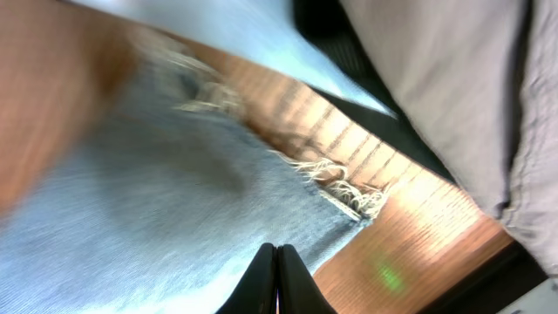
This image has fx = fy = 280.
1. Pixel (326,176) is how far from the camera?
128 millimetres.
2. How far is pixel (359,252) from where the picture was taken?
161 millimetres.
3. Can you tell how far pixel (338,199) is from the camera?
137 millimetres.
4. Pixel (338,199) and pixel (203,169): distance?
66 millimetres.
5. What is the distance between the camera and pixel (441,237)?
173 millimetres.
